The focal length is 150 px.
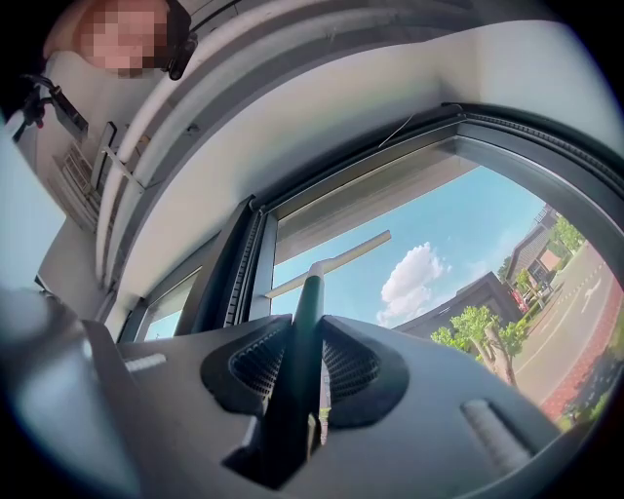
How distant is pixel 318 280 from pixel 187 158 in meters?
0.59

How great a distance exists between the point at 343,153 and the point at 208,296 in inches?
17.69

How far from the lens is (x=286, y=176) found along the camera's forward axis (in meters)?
0.48

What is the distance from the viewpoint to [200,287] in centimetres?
21.5

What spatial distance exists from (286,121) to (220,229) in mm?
489

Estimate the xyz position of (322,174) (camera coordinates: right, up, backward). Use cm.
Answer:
(3.2, 18.9, -36.8)

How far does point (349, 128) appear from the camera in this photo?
392 mm

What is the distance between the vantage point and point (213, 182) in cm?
44.9

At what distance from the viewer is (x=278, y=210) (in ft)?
1.41

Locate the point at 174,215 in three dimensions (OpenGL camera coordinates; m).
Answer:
(-0.588, 0.130, -0.495)

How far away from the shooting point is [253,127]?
36.0cm

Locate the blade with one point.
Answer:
(331, 260)

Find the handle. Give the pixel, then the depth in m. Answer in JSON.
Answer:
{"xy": [302, 341], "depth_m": 0.095}

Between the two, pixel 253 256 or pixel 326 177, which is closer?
pixel 253 256

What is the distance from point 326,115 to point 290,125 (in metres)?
0.12

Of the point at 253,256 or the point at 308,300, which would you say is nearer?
the point at 308,300

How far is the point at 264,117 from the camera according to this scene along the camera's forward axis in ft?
1.14

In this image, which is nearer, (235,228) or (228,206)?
(235,228)

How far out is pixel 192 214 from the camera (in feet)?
1.68
